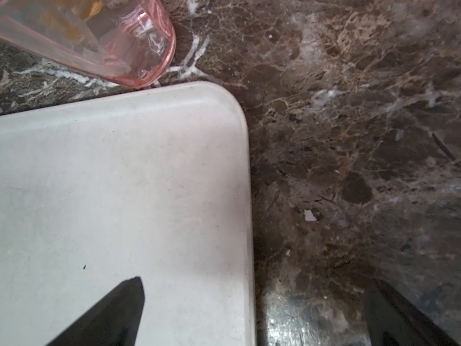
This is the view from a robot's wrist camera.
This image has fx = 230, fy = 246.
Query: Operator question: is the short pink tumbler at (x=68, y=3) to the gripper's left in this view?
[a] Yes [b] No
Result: [a]
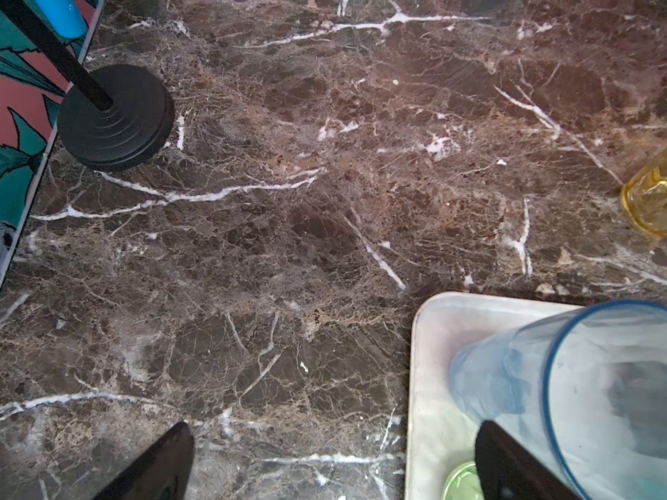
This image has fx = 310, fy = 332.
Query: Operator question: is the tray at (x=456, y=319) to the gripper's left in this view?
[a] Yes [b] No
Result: [b]
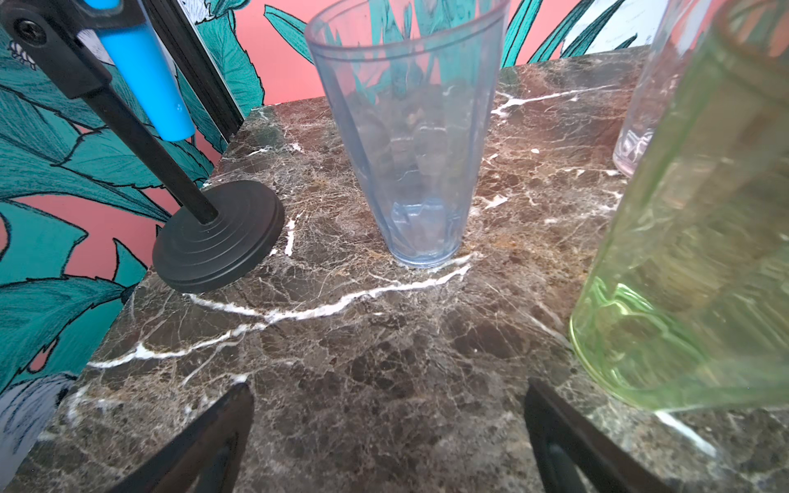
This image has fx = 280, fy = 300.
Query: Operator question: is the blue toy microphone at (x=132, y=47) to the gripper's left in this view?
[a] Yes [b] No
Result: [a]
